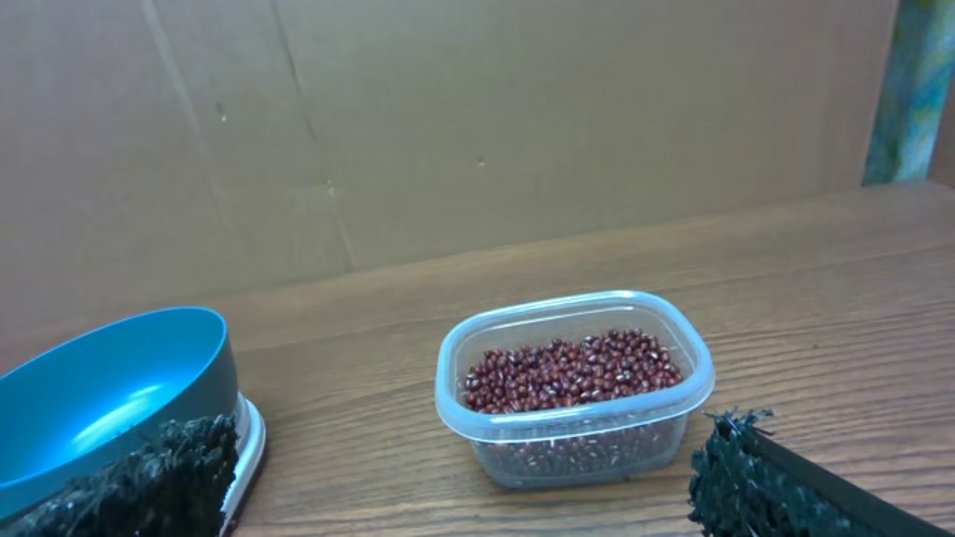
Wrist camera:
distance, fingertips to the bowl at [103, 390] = 40.0 cm
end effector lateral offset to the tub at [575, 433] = 5.2 cm to the right
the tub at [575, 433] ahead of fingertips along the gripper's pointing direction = 12.1 cm
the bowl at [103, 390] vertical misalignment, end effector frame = 16.9 cm down
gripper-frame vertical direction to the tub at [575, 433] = down
